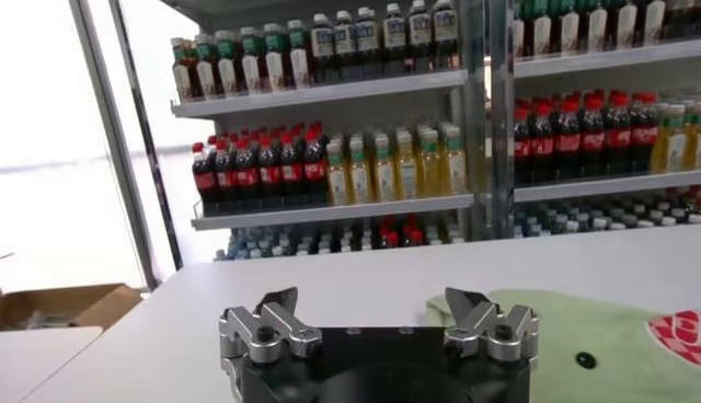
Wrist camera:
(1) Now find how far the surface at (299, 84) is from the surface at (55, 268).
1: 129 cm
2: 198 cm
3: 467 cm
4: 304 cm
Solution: 2
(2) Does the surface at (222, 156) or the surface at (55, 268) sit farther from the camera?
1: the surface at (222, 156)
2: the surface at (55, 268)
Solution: 2
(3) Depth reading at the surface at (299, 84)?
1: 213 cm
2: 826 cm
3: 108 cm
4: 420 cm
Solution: 3
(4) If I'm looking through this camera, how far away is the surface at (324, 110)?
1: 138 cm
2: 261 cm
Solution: 1
